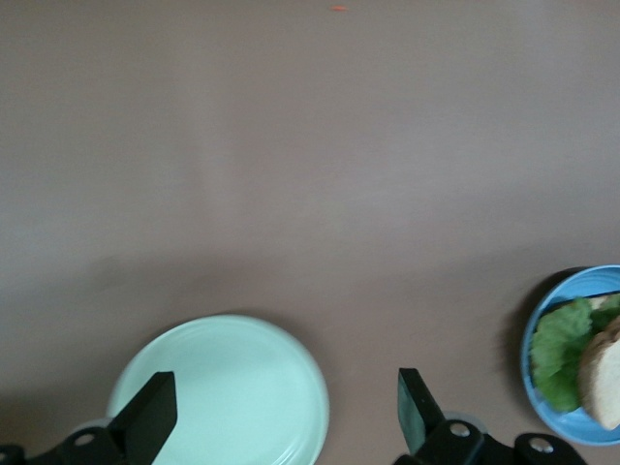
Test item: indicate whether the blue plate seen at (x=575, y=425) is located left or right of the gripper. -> Right
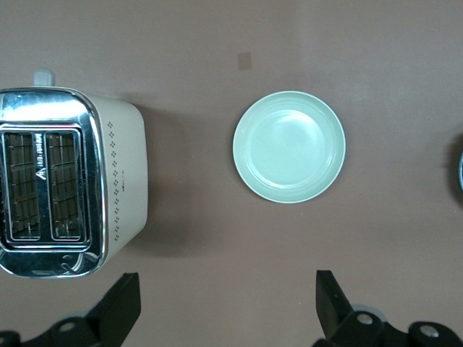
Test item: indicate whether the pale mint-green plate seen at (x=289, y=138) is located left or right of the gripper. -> Right
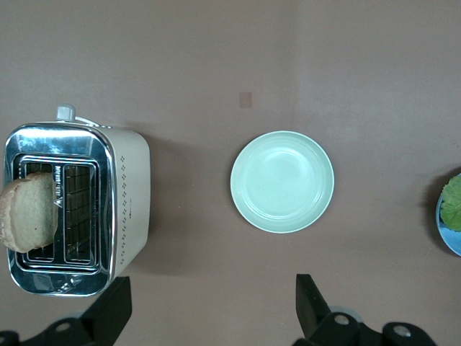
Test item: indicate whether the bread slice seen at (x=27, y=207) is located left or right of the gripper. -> Left
